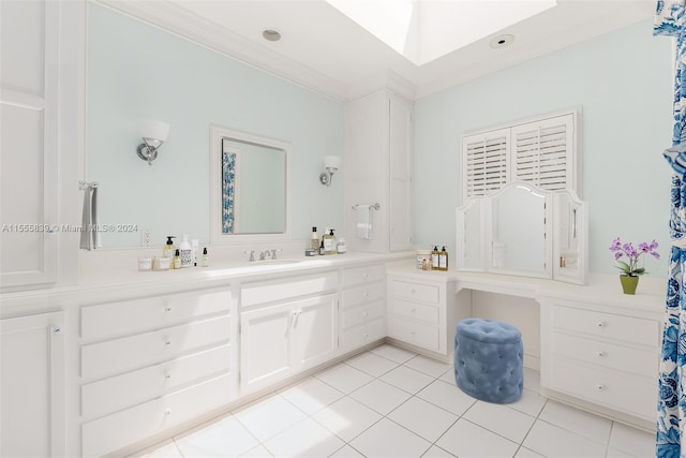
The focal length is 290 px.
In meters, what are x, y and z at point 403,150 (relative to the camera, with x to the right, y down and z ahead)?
(0.71, -0.92, 3.41)

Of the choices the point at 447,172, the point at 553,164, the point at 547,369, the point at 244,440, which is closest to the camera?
the point at 244,440

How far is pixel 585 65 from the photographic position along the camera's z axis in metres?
2.37

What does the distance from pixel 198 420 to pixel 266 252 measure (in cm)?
131

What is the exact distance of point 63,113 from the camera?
1.39m

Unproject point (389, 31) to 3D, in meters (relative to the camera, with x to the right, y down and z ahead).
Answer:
(0.42, -1.76, 2.59)

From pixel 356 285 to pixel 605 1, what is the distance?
9.43ft

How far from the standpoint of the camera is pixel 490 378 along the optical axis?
2.06m

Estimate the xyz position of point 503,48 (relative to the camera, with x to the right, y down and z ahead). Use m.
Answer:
(1.47, -1.66, 2.67)

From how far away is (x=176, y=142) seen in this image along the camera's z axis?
2.22 meters

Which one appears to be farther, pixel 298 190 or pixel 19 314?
pixel 298 190

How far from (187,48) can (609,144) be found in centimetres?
340

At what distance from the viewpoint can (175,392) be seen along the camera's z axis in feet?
5.53

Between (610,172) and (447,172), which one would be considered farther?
(447,172)

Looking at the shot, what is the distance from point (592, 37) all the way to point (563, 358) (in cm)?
251

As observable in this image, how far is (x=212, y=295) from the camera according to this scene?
72.1 inches

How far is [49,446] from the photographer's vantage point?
1318 millimetres

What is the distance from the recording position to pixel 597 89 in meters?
2.32

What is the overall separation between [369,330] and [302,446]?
132 centimetres

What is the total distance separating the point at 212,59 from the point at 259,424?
2775 millimetres

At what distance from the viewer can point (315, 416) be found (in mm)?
1912

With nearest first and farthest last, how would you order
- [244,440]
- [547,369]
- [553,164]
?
1. [244,440]
2. [547,369]
3. [553,164]

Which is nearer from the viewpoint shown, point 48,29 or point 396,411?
point 48,29
